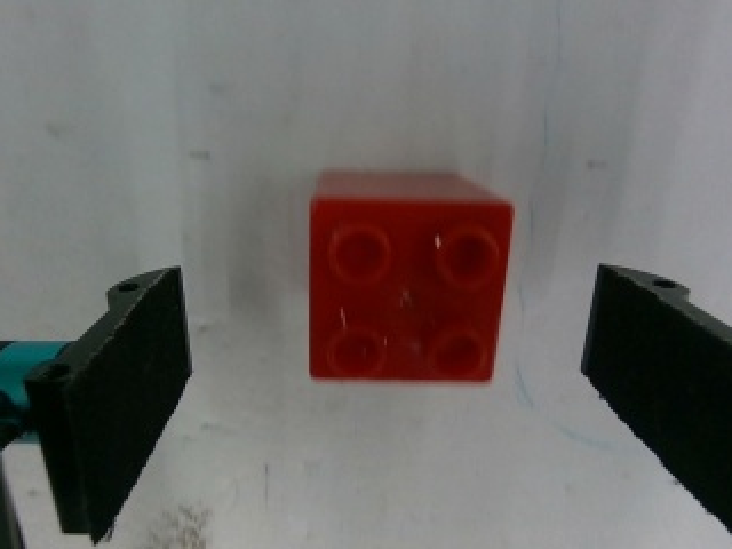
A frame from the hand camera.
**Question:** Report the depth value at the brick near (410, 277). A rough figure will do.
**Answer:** roughly 76 millimetres

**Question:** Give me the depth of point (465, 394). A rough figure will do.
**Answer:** roughly 130 millimetres

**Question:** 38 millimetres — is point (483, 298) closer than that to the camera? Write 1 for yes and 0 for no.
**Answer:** 0

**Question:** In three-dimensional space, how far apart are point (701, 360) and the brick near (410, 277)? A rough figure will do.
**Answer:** roughly 44 millimetres

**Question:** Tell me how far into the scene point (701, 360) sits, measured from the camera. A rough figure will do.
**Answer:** roughly 76 millimetres

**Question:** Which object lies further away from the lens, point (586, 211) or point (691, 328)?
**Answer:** point (586, 211)

